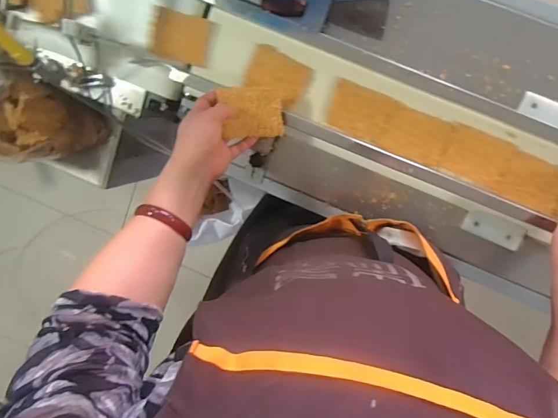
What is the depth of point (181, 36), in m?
0.619
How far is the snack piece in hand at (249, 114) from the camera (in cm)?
55.9
